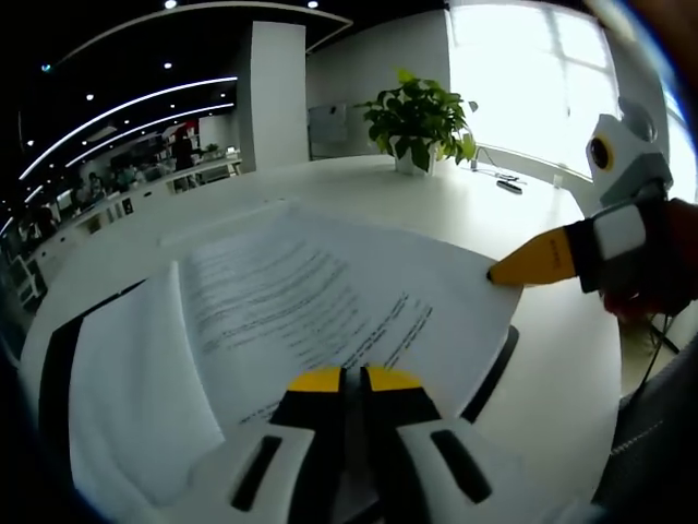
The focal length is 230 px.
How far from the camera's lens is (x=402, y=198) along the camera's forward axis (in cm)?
44.6

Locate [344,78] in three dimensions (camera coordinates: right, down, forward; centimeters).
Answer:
(-11.4, -262.0, 251.0)

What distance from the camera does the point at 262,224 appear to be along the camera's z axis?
0.340m

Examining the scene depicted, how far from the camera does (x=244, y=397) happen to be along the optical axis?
0.327ft

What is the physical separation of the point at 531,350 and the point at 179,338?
0.884 ft

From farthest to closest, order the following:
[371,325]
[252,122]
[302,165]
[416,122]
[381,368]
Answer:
[252,122] > [302,165] > [416,122] > [371,325] > [381,368]

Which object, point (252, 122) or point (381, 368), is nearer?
point (381, 368)

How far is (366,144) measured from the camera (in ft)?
8.867

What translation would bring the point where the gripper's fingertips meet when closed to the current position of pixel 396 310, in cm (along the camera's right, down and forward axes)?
(2.6, -2.6, 3.2)

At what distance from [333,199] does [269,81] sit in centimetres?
265.9

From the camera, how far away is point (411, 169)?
26.18 inches

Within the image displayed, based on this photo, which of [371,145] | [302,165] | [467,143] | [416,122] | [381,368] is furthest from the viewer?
[371,145]

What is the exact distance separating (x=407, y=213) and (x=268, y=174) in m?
0.640

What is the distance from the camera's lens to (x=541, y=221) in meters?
0.380

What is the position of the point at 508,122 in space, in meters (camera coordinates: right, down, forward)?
(1.442, -1.279, 1.455)

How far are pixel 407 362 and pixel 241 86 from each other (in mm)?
3279

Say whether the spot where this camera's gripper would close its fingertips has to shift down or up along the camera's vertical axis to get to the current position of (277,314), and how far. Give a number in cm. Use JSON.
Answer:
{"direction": "up", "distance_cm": 2.0}

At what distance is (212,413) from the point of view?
8.8cm

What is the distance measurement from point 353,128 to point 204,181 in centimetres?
273.3

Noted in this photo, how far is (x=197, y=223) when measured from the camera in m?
0.372

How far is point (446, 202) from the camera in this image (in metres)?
0.431

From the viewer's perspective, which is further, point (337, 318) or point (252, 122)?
point (252, 122)

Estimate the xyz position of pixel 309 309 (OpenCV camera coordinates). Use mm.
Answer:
(-31, 35, 164)

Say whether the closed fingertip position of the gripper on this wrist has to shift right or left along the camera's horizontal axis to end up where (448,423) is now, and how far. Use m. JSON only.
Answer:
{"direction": "right", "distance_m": 0.029}

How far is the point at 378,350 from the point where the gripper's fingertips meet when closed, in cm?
1.8

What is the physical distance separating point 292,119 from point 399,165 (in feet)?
7.894

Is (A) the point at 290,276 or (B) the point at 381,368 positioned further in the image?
(A) the point at 290,276
